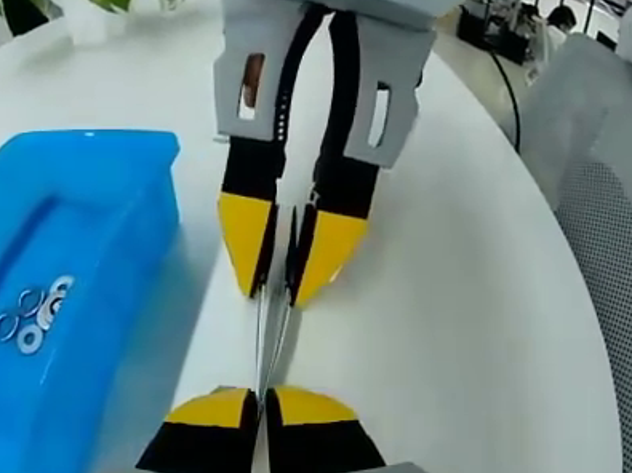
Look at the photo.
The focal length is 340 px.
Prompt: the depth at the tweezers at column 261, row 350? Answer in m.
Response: 0.135 meters

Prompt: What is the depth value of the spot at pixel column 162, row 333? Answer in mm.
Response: 132 millimeters

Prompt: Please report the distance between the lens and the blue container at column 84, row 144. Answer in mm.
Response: 145 millimeters

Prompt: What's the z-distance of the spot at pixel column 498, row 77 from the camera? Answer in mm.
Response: 3512 millimeters

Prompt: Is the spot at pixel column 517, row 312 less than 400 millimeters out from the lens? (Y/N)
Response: Y

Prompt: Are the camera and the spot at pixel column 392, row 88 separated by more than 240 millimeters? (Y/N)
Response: N

